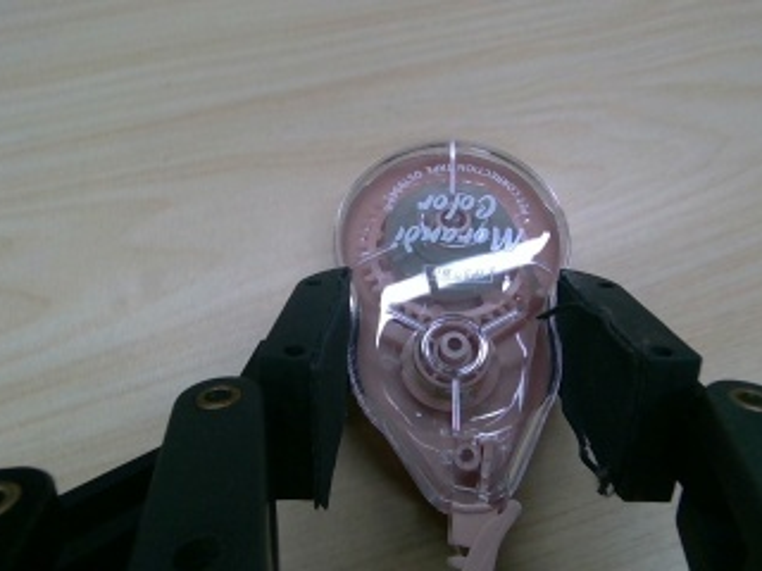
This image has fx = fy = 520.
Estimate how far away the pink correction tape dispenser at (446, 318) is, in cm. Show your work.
Actual span ~ 6.8 cm
Opposite edges: (433, 503), (459, 144)
Span in the image = sqrt((459 - 433)**2 + (503 - 144)**2) = 360 px
Distance = focal length * actual span / span in the image = 520 * 6.8 / 360 = 9.8 cm
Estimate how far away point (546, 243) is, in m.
0.097
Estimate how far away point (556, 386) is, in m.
0.088
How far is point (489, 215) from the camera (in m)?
0.097
